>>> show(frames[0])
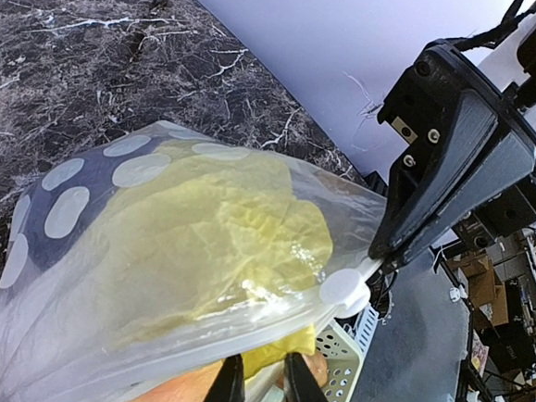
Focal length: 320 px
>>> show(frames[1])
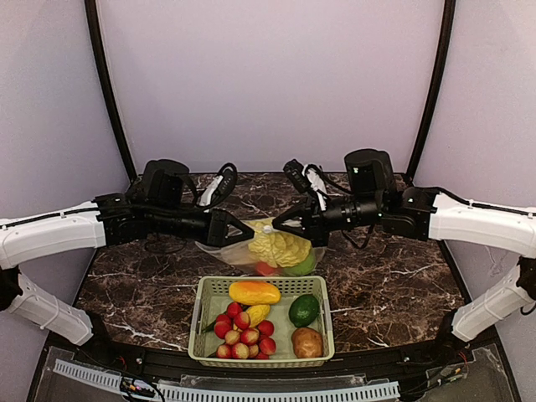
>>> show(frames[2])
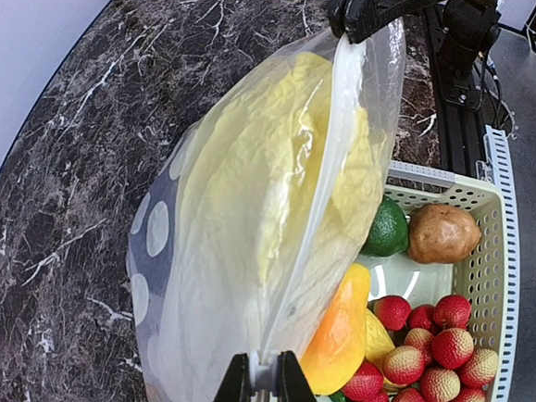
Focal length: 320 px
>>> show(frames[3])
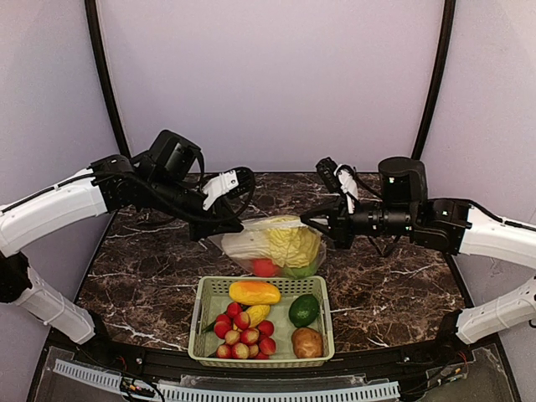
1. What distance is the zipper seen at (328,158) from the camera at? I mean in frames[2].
Approximately 10.0 centimetres.
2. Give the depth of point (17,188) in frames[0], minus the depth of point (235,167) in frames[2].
13.9 centimetres.
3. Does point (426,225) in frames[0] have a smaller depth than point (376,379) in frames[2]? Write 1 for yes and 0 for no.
1
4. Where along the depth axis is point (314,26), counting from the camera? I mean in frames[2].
Approximately 50.2 centimetres.
